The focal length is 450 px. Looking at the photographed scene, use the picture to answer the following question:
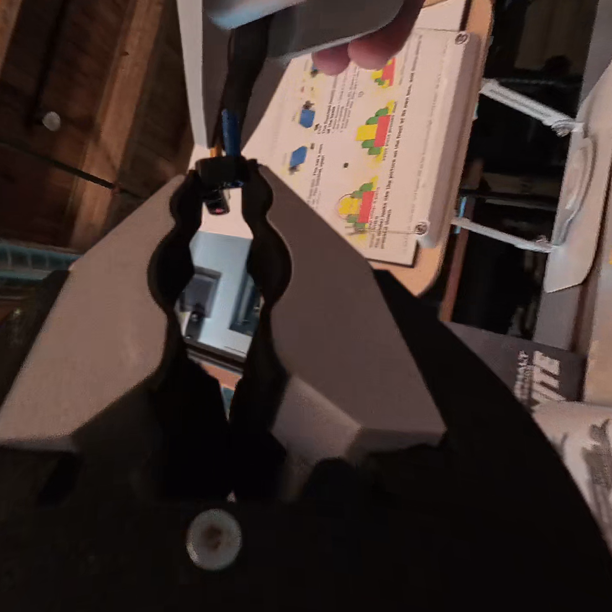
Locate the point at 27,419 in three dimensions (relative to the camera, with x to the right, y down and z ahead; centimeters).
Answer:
(-4.2, 1.7, 6.3)

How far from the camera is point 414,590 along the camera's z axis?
2.15 inches

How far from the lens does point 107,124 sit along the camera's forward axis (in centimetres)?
308.8

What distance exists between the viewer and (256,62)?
0.485 ft

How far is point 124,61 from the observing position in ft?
10.098

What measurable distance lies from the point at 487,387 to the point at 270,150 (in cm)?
56.4

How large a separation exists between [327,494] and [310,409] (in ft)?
0.043

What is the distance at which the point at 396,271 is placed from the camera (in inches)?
18.60

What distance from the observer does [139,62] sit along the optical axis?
3.050 metres

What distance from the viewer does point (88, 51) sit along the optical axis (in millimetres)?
2847

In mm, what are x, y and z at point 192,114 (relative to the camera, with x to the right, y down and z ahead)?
(-39, -65, 138)

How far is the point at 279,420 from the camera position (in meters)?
0.075

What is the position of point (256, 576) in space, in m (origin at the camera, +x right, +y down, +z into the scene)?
(-0.006, 0.028, 0.052)

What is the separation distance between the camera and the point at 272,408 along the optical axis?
2.95 inches
